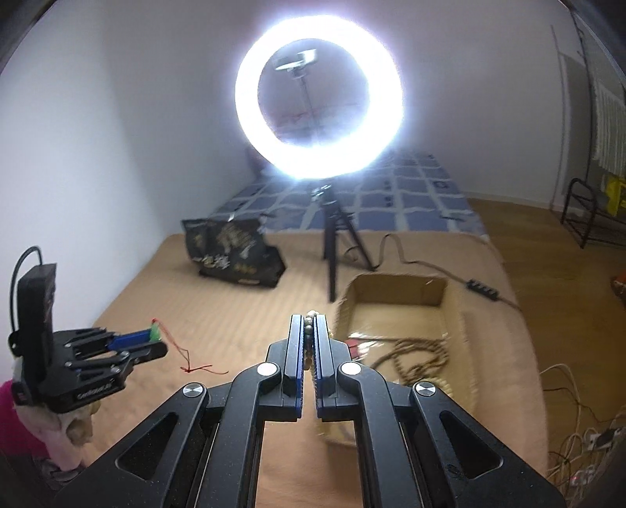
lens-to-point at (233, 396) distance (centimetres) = 6.3
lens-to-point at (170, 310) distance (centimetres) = 47.2
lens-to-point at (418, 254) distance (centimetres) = 49.9
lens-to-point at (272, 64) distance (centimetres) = 27.4
